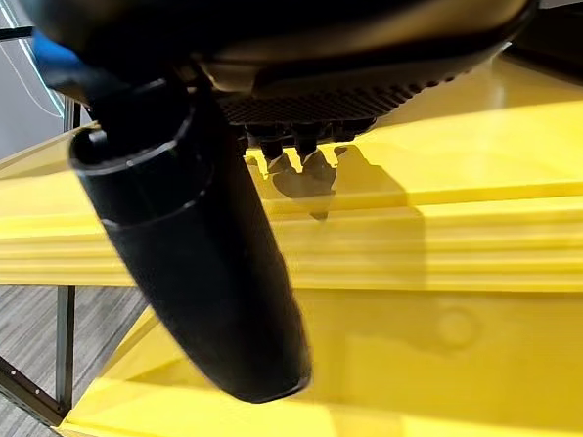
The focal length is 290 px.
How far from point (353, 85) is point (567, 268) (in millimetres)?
118

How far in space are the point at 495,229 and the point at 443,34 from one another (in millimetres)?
90

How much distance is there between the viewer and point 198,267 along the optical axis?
0.206 ft

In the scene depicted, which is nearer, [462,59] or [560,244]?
[462,59]

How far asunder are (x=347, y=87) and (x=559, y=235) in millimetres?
107

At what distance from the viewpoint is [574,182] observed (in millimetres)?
115

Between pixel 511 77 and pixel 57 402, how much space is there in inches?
31.01

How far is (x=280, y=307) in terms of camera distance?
0.078 m

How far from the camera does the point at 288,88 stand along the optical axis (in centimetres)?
6.2

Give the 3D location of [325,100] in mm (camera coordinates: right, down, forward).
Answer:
(8, -29, 74)

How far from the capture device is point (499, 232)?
0.118 meters

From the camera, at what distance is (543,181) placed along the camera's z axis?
0.388 ft

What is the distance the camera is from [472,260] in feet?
0.400

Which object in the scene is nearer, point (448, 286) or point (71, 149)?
point (71, 149)

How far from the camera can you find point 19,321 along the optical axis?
1101 mm

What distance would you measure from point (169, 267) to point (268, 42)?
0.048 meters

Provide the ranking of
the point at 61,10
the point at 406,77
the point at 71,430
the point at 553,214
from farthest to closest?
the point at 71,430 → the point at 553,214 → the point at 406,77 → the point at 61,10

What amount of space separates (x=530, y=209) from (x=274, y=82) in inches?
4.39

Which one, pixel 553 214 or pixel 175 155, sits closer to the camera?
pixel 175 155

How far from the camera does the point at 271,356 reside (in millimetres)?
78

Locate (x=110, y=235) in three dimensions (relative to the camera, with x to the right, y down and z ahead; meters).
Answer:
(-0.037, 0.003, 0.060)

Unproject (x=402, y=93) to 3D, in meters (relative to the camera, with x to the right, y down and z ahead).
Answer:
(0.026, -0.029, 0.072)

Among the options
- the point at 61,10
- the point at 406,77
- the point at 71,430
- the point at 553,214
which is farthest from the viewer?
the point at 71,430
